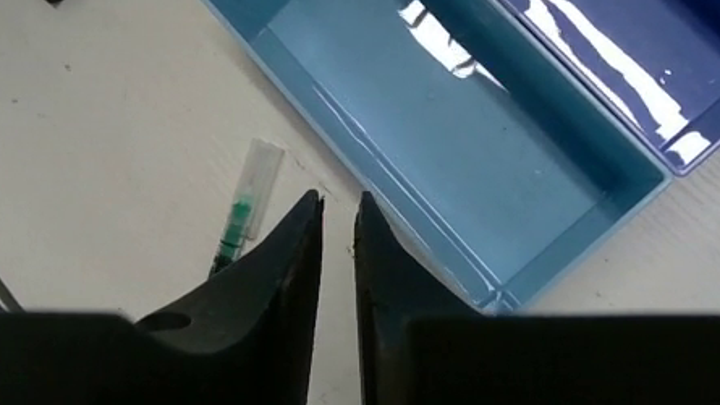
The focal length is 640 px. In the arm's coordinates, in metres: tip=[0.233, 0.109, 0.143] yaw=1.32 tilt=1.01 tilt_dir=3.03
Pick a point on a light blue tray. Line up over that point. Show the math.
Light blue tray: pixel (445, 128)
Going straight down, the gripper lands at: (412, 205)
Gap right in the image ≈ 0.015 m
Gap up in the image ≈ 0.033 m
Image right, in the arm's axes = (cos(yaw), sin(yaw)) = (cos(1.32), sin(1.32)) = (0.248, 0.969)
Image up, in the arm's axes = (-sin(yaw), cos(yaw)) = (-0.969, 0.248)
Move = gap right × image right + gap up × image up = 0.015 × (0.248, 0.969) + 0.033 × (-0.969, 0.248) = (-0.028, 0.023) m
Goal = tip + move = (0.233, 0.109) + (-0.028, 0.023) = (0.205, 0.132) m
Length of the move = √((-0.028)² + 0.023²) = 0.036 m
Lined up before moving (within 0.02 m)? 0.036 ≥ 0.02, so no
